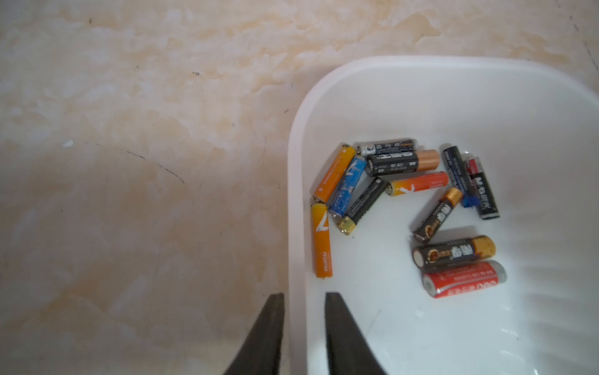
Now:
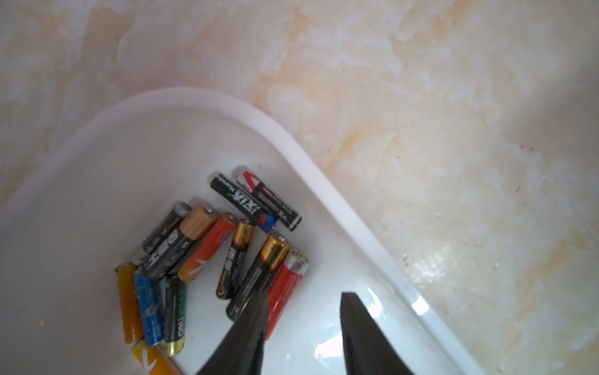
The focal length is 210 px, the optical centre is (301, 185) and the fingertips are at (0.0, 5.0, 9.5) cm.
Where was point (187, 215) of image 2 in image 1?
[422, 150]
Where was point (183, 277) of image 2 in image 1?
[394, 187]
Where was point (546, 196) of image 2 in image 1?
out of view
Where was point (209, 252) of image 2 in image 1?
[420, 186]
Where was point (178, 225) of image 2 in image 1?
[413, 150]
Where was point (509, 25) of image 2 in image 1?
out of view
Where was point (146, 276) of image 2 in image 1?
[369, 164]
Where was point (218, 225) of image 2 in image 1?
[439, 173]
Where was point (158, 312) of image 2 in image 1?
[353, 194]
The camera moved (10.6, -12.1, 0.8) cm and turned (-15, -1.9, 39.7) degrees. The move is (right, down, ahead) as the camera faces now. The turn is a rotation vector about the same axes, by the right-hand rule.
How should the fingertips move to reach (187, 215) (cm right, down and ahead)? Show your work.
In image 1: (422, 150)
Lens distortion: small
Corrected for the turn = (422, 150) rotated by (15, 1.9, -39.7) degrees = (370, 6)
Disparity in y = 6 − 215 = -209 px
Pixels from centre = 6 − 185 = -179 px
Depth = (focal length × move down − pixels from centre × move ahead) / disparity = (210 × (-12.1) − (-179) × 0.8) / (-209) = (-2541 − (-143.2)) / (-209) = -2397.8 / (-209) = 11.5 cm
Right of the camera = (x − centre x) × depth / focal length = (187 − 301) × 11.5 / 210 = -6.2 cm
Down from the camera = (y − centre y) × depth / focal length = (215 − 185) × 11.5 / 210 = 1.6 cm
Offset = (right, down, depth) − fingertips = (-6.2, 1.6, 11.5) − (0.0, 5.0, 9.5) = (-6.2, -3.4, 2.0) cm
Between the fingers? no
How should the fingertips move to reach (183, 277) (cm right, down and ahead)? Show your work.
In image 1: (394, 187)
Lens distortion: small
Corrected for the turn = (394, 187) rotated by (15, 1.9, -39.7) degrees = (368, 66)
Disparity in y = 66 − 277 = -211 px
Pixels from centre = 66 − 185 = -119 px
Depth = (focal length × move down − pixels from centre × move ahead) / disparity = (210 × (-12.1) − (-119) × 0.8) / (-211) = (-2541 − (-95.2)) / (-211) = -2445.8 / (-211) = 11.6 cm
Right of the camera ≈ -6.5 cm
Down from the camera ≈ 4.8 cm
Offset = (right, down, depth) − fingertips = (-6.5, 4.8, 11.6) − (0.0, 5.0, 9.5) = (-6.5, -0.2, 2.1) cm
Between the fingers? no
